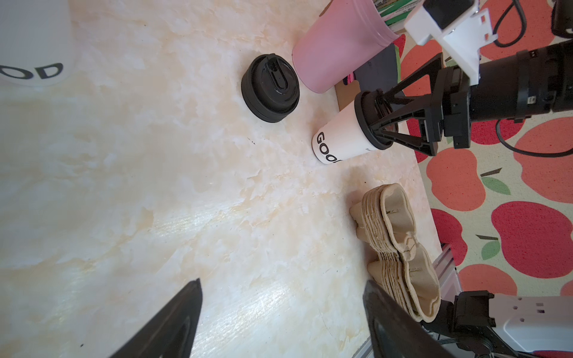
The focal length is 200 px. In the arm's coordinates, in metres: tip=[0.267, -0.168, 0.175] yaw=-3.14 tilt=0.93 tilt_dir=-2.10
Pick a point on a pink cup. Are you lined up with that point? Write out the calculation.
Pink cup: pixel (337, 49)
Spot straight below the gripper: (197, 262)
Error right in the picture ~ 0.164 m
Error up in the picture ~ 0.299 m
Picture right, in the arm's axes = (cos(yaw), sin(yaw)) = (cos(-3.14), sin(-3.14)) = (-1.000, -0.002)
Picture up, in the arm's axes = (-sin(yaw), cos(yaw)) = (0.002, -1.000)
Move = error right * picture right + error up * picture up = 0.164 * (-1.000, -0.002) + 0.299 * (0.002, -1.000) = (-0.163, -0.299) m
Goal = tip + move = (0.267, -0.168) + (-0.163, -0.299) = (0.104, -0.467) m
Length of the move = sqrt((-0.163)**2 + (-0.299)**2) = 0.341 m
Lined up (within 0.02 m)? 0.341 >= 0.02, so no
